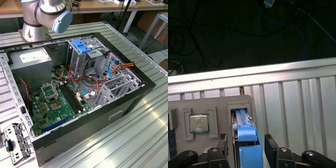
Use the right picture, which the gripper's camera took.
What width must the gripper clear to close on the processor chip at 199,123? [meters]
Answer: 0.035m
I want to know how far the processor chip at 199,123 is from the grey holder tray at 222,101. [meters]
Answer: 0.058m
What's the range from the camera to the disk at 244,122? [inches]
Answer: 6.5in
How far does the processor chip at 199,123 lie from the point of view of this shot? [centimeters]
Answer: 25.9cm
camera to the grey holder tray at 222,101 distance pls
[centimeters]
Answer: 27.2cm
